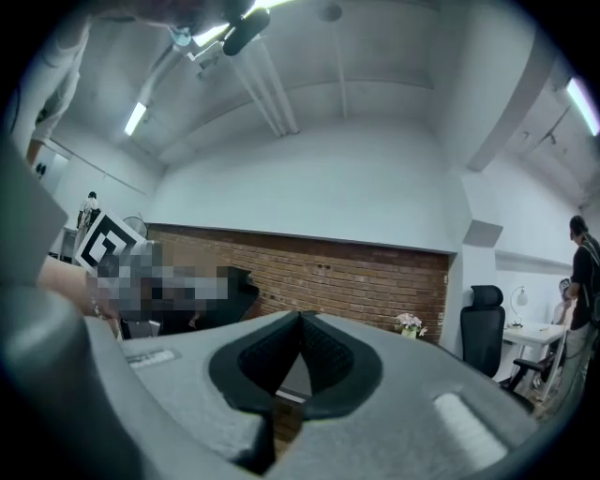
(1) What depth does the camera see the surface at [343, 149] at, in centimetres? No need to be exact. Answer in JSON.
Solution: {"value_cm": 135}
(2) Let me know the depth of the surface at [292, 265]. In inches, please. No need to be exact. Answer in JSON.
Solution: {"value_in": 51}
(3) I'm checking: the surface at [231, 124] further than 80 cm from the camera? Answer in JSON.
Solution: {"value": true}
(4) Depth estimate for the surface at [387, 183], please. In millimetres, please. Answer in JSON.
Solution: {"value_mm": 1120}
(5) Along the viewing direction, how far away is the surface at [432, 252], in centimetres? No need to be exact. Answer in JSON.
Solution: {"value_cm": 97}
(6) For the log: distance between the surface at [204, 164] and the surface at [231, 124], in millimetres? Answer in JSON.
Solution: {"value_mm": 859}
